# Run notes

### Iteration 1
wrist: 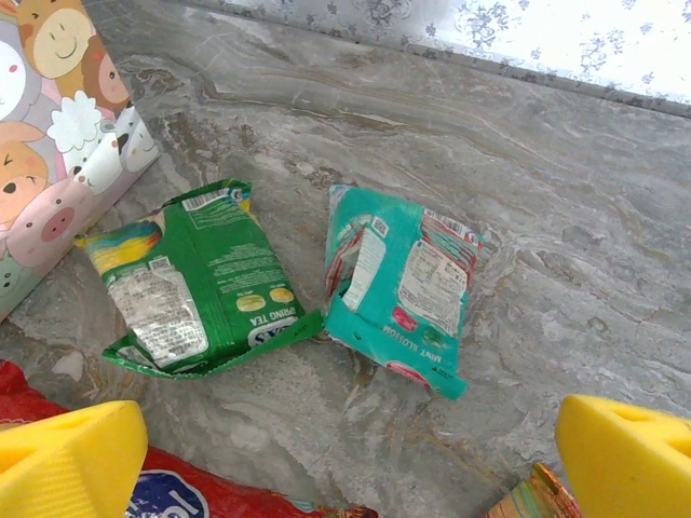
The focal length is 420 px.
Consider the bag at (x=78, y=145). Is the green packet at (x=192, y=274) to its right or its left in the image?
right

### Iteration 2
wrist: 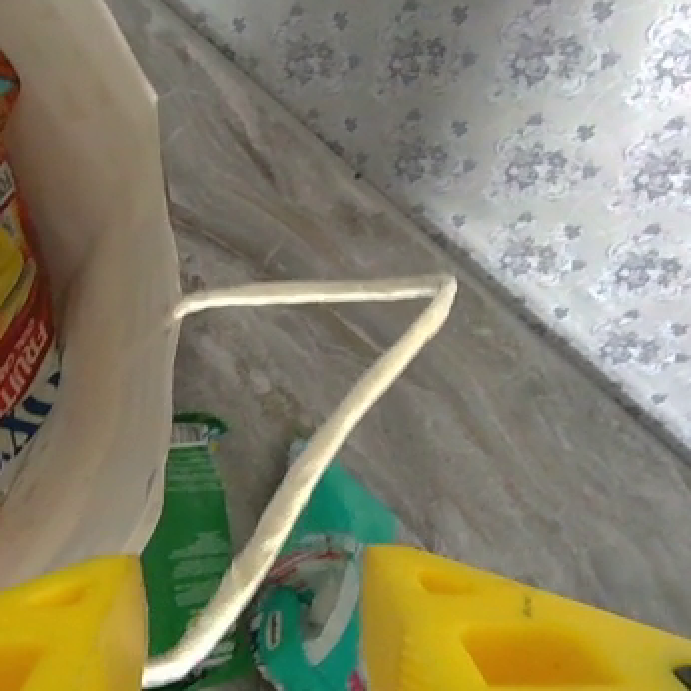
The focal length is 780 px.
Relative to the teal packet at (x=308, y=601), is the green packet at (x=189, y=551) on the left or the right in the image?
left
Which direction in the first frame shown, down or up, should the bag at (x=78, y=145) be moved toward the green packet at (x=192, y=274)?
down
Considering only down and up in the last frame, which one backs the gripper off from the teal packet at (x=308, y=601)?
up
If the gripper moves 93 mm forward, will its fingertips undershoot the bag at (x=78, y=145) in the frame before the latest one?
Yes
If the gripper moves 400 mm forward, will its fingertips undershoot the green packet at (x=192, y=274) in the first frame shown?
No
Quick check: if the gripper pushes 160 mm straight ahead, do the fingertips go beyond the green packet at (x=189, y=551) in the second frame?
No
